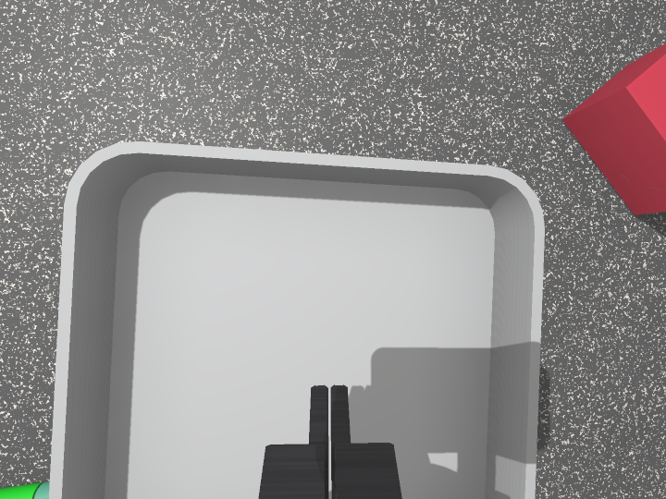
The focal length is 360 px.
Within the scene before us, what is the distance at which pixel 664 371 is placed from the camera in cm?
18.7

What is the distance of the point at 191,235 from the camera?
0.535ft

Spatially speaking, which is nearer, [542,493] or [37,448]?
[37,448]

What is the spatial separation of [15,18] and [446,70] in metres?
0.201

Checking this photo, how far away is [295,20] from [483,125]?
105 mm

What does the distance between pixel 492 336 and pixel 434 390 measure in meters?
0.039

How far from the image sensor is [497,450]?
0.166 m

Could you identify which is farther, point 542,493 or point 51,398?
point 542,493

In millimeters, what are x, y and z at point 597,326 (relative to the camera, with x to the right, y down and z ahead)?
(137, 40, 184)

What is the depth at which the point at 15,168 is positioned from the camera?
0.159 metres

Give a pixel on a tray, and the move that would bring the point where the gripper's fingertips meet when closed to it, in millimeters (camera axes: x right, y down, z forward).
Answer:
(290, 307), offset (-19, -23, 47)

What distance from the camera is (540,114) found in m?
0.182

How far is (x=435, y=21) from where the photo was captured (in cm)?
17.7

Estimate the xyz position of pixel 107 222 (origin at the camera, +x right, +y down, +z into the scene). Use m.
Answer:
(-0.096, -0.012, 0.151)

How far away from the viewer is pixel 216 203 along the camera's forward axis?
0.164 metres

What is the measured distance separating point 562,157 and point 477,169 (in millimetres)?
73

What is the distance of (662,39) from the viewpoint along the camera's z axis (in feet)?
0.619
